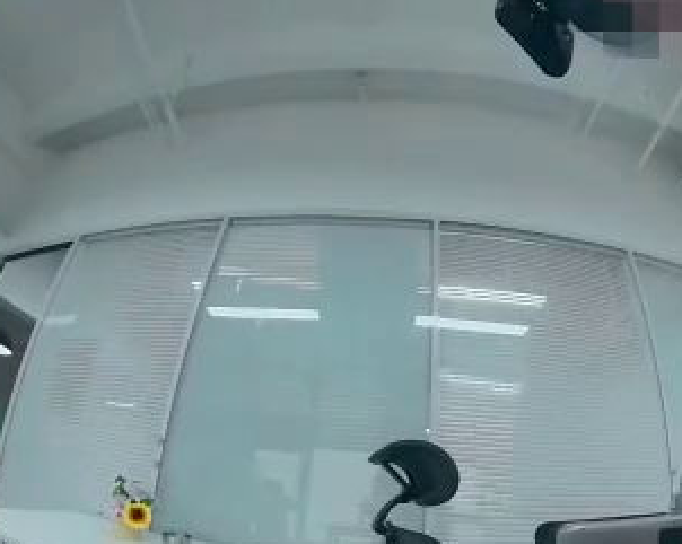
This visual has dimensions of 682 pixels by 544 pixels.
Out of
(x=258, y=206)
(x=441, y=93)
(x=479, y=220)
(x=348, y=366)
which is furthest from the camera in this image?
(x=441, y=93)

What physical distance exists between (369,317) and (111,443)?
126.8cm

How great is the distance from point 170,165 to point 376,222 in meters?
1.515

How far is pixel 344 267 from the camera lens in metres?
1.631

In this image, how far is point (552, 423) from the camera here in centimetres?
108.3

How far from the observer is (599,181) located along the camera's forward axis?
1.921 meters

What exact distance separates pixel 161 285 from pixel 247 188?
731 millimetres

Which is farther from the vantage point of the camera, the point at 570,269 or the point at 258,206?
the point at 258,206

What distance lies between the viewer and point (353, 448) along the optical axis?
44.08 inches

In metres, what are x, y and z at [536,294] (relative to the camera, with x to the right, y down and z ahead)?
(0.890, 0.059, 1.451)

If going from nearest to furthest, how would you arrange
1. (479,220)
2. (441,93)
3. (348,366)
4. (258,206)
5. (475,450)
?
(475,450)
(348,366)
(479,220)
(258,206)
(441,93)

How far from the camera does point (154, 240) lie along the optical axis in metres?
1.938

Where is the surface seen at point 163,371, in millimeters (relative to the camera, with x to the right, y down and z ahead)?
(-802, 398, 1408)

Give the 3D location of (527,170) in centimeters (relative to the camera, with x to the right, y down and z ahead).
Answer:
(108.8, -67.1, 197.9)

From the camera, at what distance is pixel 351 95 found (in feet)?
8.499

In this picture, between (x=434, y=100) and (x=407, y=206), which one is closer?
(x=407, y=206)

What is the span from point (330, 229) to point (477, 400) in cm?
109.1

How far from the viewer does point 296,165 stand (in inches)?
83.69

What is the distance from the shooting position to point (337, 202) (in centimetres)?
189.5

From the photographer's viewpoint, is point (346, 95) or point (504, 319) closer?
point (504, 319)

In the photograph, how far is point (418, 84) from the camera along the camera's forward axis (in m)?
2.468

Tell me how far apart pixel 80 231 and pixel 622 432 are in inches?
126.03

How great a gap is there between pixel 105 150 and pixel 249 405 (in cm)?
267.3
